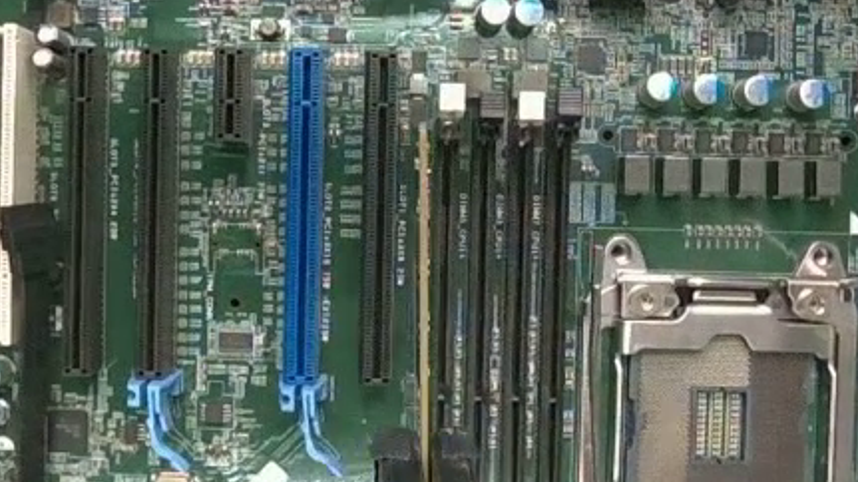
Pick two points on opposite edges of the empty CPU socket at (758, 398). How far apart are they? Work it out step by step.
Physical span ≈ 6.7 cm
Endpoints: (617, 397), (854, 399)
Apparent span = √((854 − 617)² + (399 − 397)²) = 237 px
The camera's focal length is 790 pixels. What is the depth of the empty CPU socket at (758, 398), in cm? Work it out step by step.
Depth = focal length × physical span ÷ apparent span = 790 × 6.7 ÷ 237 = 22.3 cm
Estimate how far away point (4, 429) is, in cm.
22.4
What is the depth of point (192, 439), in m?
0.222
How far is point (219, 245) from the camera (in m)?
0.221
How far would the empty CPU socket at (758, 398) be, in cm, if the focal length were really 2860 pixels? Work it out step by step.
Depth = focal length × physical span ÷ apparent span = 2860 × 6.7 ÷ 237 = 80.9 cm
